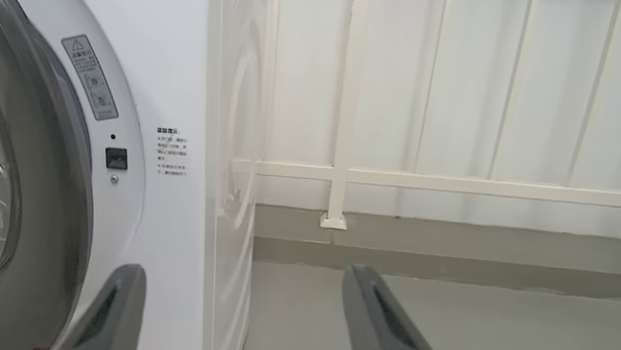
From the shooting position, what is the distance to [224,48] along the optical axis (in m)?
0.496

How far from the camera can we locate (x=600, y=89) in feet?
4.222

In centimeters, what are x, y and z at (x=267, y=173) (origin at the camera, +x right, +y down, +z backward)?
(-11.4, -0.3, -128.7)

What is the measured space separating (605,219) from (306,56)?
0.923 meters

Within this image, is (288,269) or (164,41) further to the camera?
(288,269)

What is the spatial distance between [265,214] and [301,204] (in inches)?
4.69

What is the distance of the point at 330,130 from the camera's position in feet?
4.376

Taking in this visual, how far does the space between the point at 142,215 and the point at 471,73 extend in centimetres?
104.2

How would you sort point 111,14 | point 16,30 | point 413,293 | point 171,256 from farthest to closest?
point 413,293, point 171,256, point 111,14, point 16,30

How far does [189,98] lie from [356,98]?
80.4 cm

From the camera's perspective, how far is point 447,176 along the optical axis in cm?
132.5

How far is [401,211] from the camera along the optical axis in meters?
1.469

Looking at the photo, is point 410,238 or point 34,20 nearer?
point 34,20

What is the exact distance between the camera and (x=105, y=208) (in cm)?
49.6

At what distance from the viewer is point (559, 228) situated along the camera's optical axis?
1.489 meters

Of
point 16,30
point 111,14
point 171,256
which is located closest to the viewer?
point 16,30

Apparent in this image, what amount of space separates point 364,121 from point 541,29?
459 millimetres

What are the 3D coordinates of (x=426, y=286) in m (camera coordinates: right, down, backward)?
(0.273, 0.270, -1.262)

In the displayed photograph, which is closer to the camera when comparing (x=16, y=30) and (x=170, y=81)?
(x=16, y=30)

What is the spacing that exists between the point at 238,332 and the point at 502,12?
3.190 ft

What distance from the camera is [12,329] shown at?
0.429 m

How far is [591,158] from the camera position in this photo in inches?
54.80

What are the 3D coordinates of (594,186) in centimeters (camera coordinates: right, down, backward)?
(72.2, 3.3, -141.4)
